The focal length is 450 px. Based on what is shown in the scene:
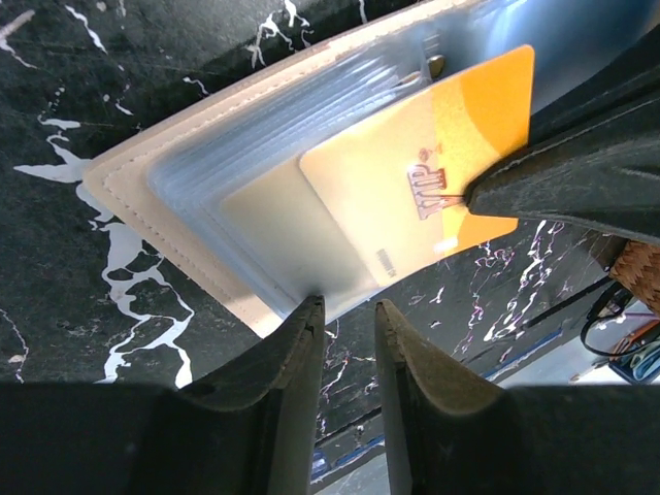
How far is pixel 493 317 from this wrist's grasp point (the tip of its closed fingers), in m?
0.198

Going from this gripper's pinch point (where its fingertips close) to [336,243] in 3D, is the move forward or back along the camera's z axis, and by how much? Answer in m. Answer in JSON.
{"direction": "back", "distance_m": 0.019}

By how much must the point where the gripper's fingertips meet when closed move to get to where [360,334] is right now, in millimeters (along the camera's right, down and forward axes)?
(10, 25, 74)

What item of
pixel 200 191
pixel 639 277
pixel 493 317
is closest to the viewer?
pixel 200 191

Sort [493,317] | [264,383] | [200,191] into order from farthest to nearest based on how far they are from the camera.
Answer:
[493,317] > [200,191] > [264,383]

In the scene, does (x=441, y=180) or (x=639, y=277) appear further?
(x=639, y=277)

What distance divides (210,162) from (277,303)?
0.058 m

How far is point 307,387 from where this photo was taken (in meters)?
0.115

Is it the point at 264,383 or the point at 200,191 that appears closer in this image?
the point at 264,383

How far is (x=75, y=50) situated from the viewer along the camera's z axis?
0.080m

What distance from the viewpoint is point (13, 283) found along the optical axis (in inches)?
4.25

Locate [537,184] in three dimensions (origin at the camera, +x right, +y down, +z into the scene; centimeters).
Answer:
(5.4, -1.7, 11.3)

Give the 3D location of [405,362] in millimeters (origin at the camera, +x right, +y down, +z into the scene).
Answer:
(15, 23, 89)

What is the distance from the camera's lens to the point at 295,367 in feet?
0.299

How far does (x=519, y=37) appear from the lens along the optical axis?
0.377 feet

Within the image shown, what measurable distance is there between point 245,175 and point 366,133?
0.096 ft

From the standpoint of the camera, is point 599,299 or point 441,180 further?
point 599,299

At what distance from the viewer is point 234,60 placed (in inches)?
3.71

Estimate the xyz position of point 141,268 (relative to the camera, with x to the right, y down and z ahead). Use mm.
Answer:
(-51, 6, 123)

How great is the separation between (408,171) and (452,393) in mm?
63

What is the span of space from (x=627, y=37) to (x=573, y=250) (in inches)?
7.15

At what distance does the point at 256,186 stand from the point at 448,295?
0.541 ft

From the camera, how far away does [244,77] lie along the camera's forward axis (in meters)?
0.098

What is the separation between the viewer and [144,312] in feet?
0.449

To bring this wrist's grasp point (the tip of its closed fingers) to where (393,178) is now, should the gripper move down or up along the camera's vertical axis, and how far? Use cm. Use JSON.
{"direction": "up", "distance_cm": 3.7}

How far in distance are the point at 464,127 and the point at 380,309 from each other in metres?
0.059

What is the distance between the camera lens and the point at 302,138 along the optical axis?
101 millimetres
